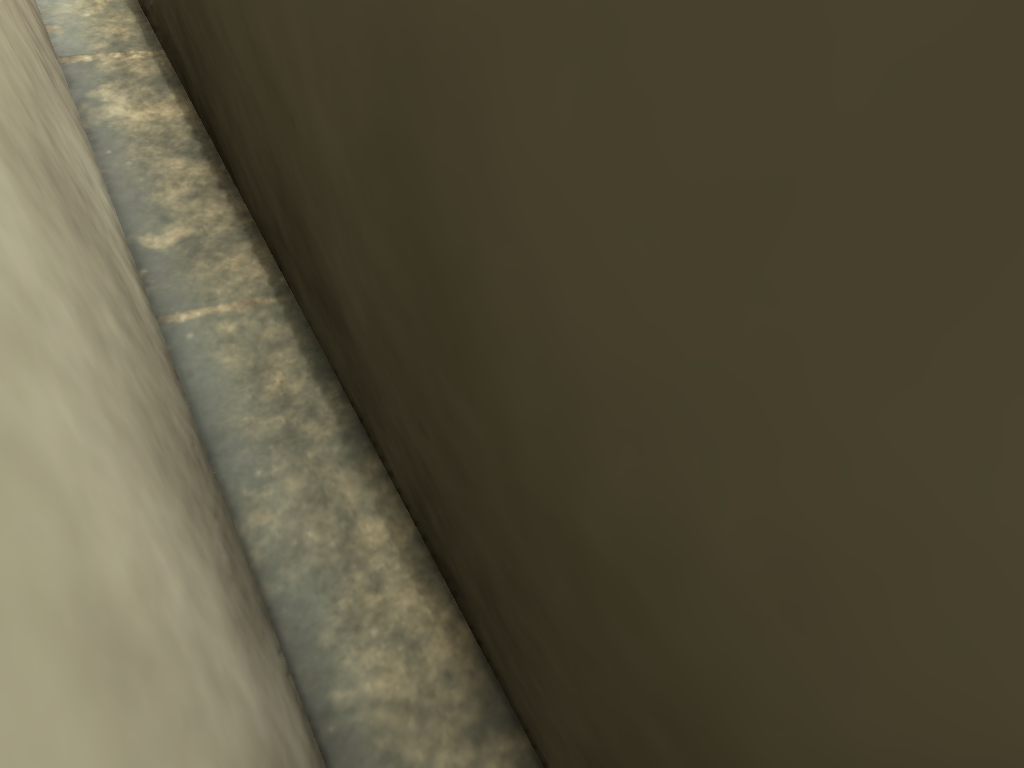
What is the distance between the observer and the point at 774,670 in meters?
0.126

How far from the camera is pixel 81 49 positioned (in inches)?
39.80

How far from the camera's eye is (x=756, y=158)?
0.078m

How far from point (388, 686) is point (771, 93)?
1.907 feet

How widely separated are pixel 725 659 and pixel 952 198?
119mm

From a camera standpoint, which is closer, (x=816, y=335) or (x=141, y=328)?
(x=816, y=335)

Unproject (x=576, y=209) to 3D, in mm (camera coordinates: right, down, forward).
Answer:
(13, -35, 120)

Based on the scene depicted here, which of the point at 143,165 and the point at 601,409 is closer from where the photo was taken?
the point at 601,409

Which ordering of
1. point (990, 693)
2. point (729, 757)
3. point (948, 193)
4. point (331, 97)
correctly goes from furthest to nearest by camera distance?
1. point (331, 97)
2. point (729, 757)
3. point (990, 693)
4. point (948, 193)

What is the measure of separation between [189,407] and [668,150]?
0.700 m

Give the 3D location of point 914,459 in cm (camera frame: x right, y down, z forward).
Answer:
(5.2, 1.0, 7.6)

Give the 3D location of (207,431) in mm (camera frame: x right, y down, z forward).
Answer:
(-339, 53, 659)

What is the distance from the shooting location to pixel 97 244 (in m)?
0.576

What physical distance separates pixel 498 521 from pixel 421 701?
34.0 centimetres

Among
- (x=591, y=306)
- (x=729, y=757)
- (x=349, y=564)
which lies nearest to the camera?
(x=591, y=306)

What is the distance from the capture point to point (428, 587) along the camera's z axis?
0.591 metres

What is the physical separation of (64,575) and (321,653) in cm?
38.1

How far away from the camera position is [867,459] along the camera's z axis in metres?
0.083

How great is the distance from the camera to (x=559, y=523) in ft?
0.689

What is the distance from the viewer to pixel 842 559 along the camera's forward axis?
9.5cm

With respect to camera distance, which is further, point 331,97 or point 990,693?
point 331,97

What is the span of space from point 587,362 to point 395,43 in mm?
105

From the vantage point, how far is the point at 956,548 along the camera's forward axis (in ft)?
0.250
